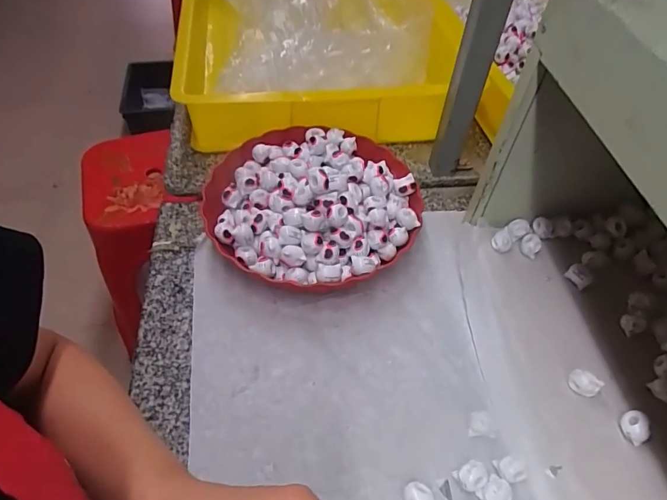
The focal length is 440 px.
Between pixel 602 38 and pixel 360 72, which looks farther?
pixel 360 72

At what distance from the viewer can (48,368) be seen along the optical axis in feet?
1.07

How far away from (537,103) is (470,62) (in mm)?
116

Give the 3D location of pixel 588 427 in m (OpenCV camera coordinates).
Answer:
(0.227, 0.159, 0.397)

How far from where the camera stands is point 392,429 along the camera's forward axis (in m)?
0.40

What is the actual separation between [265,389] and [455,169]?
0.39 metres

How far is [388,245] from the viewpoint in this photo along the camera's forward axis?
19.27 inches

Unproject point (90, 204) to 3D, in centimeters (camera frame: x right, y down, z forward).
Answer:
(-50.4, -9.4, 91.0)

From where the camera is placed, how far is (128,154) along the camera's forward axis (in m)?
1.06

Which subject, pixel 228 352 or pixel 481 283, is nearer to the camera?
pixel 228 352

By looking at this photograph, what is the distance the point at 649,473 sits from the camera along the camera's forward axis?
37.2 centimetres

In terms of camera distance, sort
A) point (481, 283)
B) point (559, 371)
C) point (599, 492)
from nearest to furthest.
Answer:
point (599, 492) → point (559, 371) → point (481, 283)

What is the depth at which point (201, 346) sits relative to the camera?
0.44 m

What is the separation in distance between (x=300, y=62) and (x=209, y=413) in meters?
0.45

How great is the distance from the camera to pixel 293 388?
0.42m

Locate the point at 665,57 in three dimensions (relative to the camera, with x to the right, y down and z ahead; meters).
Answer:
(0.185, -0.108, 0.254)

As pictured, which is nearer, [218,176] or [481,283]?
[481,283]

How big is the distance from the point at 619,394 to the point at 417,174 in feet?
1.14

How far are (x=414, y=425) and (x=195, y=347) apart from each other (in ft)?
0.74

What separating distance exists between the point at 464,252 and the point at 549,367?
0.15m

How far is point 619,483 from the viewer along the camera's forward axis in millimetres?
368

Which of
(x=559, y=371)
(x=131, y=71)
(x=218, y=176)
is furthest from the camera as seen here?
(x=131, y=71)

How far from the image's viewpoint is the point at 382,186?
0.51 meters
